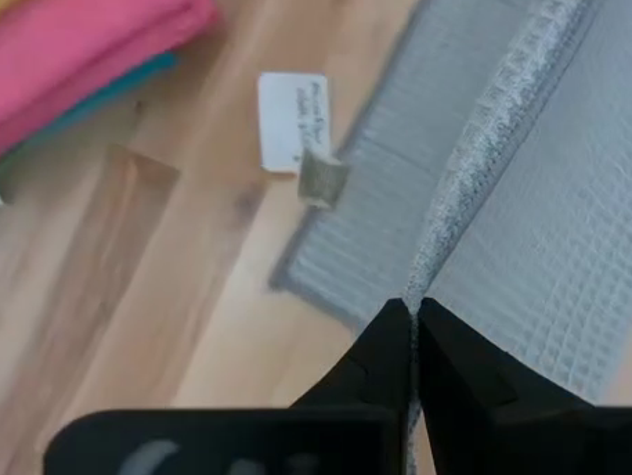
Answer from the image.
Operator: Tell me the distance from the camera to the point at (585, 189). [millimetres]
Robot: around 216 millimetres
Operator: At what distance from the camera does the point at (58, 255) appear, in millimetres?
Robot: around 234 millimetres
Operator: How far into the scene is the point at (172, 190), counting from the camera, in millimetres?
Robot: around 233 millimetres
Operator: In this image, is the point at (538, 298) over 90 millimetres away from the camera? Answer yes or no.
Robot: yes
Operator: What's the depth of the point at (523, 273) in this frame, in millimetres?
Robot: around 213 millimetres
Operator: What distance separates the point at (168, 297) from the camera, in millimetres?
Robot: around 226 millimetres
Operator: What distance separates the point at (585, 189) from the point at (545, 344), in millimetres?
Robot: around 82 millimetres
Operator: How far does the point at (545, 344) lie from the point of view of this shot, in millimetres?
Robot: around 208 millimetres
